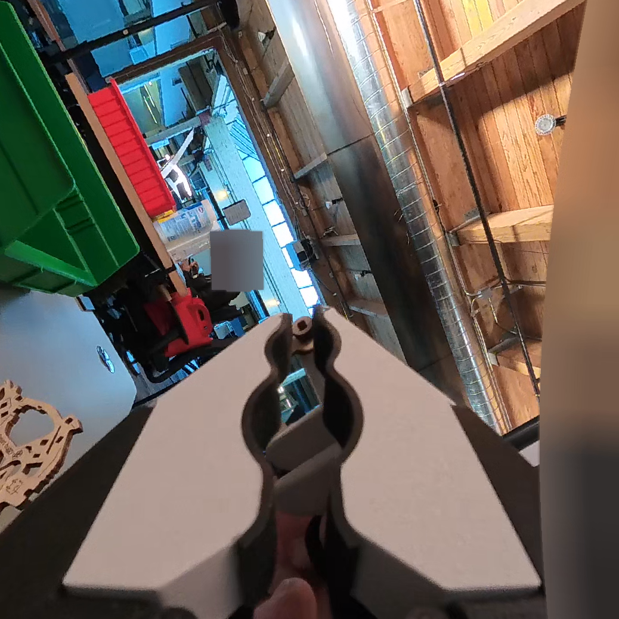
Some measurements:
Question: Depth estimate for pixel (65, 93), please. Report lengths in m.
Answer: 1.71m.

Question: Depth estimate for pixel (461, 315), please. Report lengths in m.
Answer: 4.20m.

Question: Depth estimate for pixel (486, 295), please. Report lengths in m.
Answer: 4.59m.

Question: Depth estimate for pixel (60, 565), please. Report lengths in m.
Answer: 0.06m.

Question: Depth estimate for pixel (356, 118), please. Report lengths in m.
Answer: 4.47m.

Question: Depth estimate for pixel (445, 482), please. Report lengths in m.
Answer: 0.08m.

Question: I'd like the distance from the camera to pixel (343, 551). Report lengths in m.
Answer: 0.07m.

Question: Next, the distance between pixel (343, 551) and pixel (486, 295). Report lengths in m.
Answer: 4.82m.

